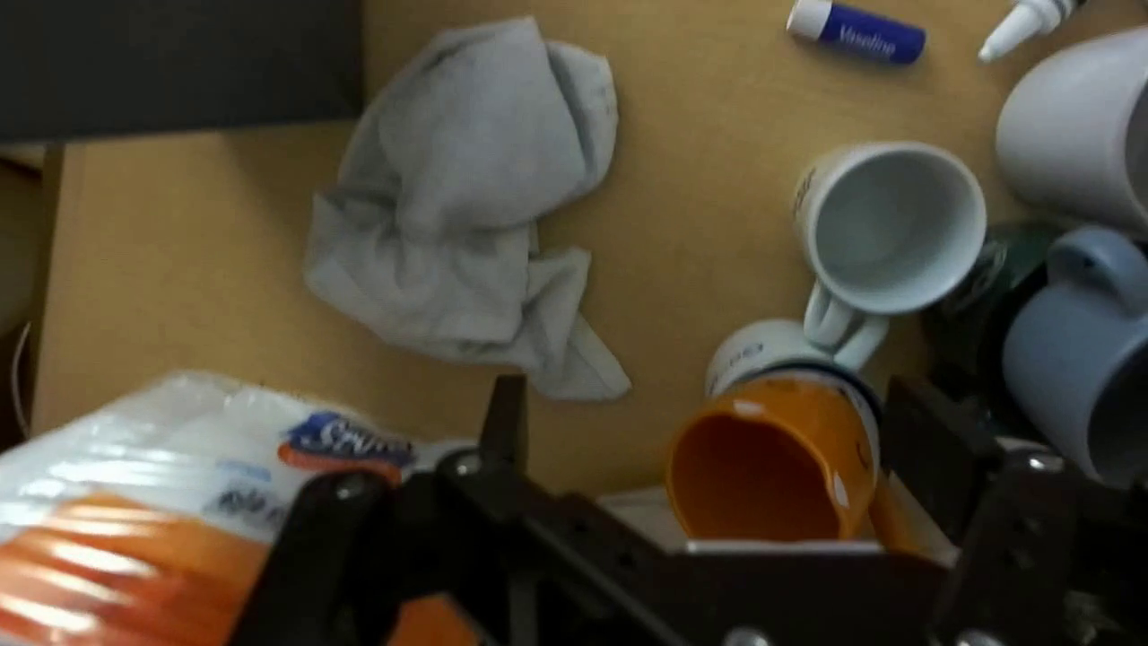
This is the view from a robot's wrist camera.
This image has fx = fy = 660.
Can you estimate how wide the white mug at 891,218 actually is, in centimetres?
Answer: The real width of the white mug at 891,218 is roughly 8.0 cm.
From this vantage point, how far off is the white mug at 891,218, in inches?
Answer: The z-distance from the camera to the white mug at 891,218 is 14.7 in.
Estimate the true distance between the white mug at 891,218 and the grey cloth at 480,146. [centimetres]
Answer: Measured in 3D, the distance from the white mug at 891,218 to the grey cloth at 480,146 is 23.3 cm.
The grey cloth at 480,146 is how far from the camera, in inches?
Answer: Along the camera's viewing axis, the grey cloth at 480,146 is 13.1 in out.
